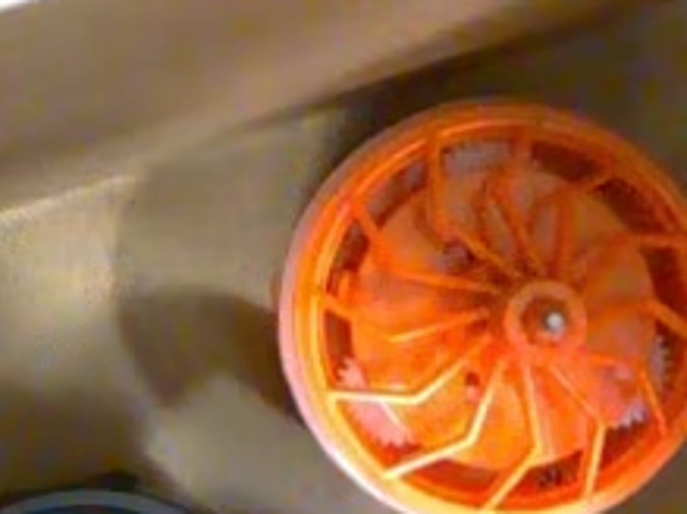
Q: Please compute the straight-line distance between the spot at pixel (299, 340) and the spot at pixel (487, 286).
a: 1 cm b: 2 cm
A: b
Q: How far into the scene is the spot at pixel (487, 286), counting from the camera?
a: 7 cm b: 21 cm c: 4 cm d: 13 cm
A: d
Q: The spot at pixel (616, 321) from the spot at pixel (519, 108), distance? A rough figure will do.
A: 3 cm
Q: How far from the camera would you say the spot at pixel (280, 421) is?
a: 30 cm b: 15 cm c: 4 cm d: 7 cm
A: b
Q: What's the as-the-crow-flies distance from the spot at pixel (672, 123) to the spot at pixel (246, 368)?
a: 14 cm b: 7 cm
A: b
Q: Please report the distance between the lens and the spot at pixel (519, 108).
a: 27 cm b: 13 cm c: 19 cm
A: b
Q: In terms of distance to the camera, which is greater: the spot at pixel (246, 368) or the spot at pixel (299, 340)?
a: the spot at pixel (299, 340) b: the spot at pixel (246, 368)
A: b
